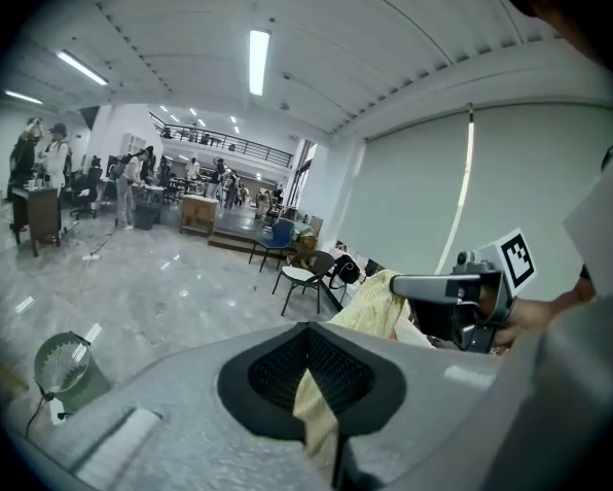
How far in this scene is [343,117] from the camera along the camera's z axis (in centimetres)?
232.0

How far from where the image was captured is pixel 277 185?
15.936ft

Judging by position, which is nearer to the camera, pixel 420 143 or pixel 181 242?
pixel 420 143

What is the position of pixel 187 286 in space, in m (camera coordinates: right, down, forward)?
(-1.281, 0.441, 1.418)

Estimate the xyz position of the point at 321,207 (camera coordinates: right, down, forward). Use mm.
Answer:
(299, -771, 3076)

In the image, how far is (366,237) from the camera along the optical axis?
199.0cm

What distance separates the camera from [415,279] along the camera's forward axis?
0.507 ft

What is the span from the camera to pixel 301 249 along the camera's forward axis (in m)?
2.798

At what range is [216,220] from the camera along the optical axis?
3425mm

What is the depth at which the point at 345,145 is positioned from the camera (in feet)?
8.519

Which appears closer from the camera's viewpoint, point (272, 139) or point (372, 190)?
point (372, 190)

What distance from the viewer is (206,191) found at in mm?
3741

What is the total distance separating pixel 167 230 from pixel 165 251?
1.079 metres

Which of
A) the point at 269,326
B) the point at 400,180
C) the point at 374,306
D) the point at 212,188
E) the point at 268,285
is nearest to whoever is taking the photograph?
the point at 374,306

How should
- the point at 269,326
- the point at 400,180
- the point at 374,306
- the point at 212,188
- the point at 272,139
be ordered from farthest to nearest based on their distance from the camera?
the point at 272,139 > the point at 212,188 > the point at 400,180 > the point at 269,326 > the point at 374,306

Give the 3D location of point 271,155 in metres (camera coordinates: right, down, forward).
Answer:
(-1.116, -2.807, 4.436)

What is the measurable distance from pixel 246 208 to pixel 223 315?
4136 mm

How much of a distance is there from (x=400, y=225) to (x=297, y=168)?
13.077 ft

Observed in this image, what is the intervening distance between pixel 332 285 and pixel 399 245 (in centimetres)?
107.6

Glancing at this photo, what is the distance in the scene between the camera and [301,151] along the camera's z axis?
4402 millimetres

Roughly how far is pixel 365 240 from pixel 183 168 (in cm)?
521.9

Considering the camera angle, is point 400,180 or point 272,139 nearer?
point 400,180

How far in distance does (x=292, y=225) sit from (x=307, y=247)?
53.3 centimetres
